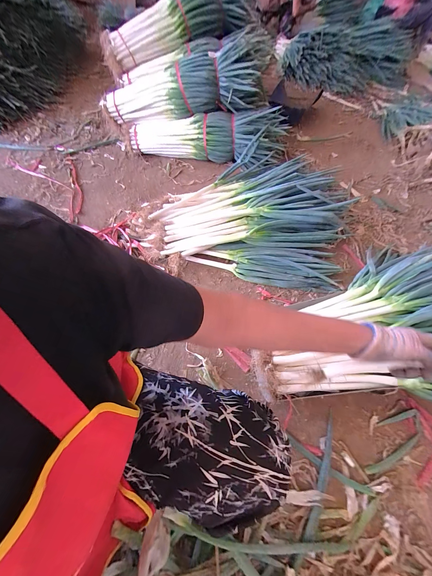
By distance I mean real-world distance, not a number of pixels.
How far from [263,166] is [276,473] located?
143.4cm

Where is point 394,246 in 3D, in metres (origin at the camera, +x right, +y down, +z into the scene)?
(0.827, -0.192, 1.041)

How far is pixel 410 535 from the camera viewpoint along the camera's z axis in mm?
567

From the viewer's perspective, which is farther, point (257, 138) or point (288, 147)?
point (288, 147)

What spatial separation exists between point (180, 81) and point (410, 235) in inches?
58.71

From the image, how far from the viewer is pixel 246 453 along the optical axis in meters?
0.282

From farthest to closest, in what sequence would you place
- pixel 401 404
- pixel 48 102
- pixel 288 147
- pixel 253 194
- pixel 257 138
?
pixel 48 102, pixel 288 147, pixel 257 138, pixel 253 194, pixel 401 404

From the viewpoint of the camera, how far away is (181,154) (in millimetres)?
1409

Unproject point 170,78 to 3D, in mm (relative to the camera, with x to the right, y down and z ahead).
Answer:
(-251, -1165, 1247)

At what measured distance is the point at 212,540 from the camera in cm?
49.3

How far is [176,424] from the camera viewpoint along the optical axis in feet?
1.056

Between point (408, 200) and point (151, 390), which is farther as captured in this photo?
point (408, 200)

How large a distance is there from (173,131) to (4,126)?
1.333 metres

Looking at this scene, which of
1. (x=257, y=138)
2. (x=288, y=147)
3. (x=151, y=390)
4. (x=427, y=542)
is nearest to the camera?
(x=151, y=390)

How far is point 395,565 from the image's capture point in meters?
0.534

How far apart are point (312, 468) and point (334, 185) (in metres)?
1.144

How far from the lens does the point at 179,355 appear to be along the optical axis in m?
0.776

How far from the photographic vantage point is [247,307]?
1.146 feet

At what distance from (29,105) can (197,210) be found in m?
1.802

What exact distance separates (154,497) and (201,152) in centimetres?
153.0

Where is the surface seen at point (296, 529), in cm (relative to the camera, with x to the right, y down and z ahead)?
(19.9, 60.0, 55.6)

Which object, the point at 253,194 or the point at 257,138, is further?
the point at 257,138

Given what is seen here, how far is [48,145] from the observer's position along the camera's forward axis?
4.860 ft
